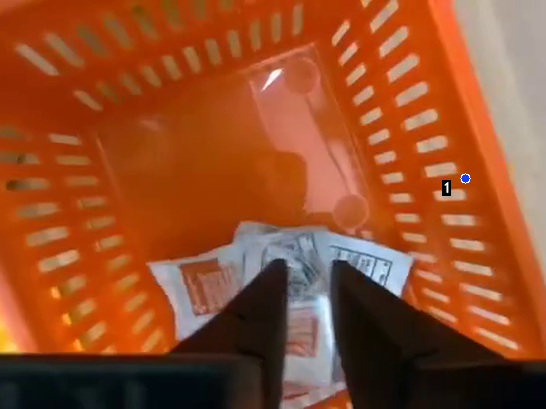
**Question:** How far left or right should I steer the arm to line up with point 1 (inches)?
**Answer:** 1.4 in right

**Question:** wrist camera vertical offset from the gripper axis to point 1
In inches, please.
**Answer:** 1.3 in up

